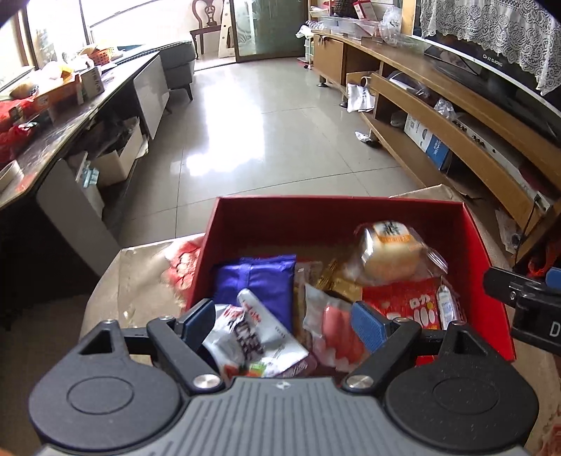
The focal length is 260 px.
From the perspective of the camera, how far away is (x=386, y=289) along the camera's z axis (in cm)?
22.3

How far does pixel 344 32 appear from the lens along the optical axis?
89.2cm

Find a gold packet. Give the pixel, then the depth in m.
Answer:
[336,284], 0.242 m

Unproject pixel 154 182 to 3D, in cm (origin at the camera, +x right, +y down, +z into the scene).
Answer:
(-47.0, -22.4, 86.0)

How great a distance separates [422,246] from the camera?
223mm

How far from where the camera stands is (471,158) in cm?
43.1

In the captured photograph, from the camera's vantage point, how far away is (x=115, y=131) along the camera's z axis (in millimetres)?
675

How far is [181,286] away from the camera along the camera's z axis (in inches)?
11.03

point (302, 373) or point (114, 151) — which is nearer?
point (302, 373)

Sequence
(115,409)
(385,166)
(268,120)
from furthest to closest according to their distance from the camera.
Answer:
(268,120), (385,166), (115,409)

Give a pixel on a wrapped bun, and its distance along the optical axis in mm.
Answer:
(389, 252), 227 mm

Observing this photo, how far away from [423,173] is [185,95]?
5.085 feet

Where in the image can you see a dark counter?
[52,133]

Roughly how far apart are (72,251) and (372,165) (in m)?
0.910

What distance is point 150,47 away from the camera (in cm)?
107.7

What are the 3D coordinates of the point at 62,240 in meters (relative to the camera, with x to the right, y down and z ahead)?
(-0.362, -0.005, 0.314)

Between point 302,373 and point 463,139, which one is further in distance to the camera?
point 463,139

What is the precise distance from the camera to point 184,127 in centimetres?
113.1

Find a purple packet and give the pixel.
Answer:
(256, 280)

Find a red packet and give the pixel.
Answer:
(406, 301)

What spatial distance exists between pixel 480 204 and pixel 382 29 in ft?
2.565

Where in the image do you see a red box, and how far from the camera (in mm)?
[336, 217], 274 mm

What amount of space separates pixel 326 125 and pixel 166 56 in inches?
39.03
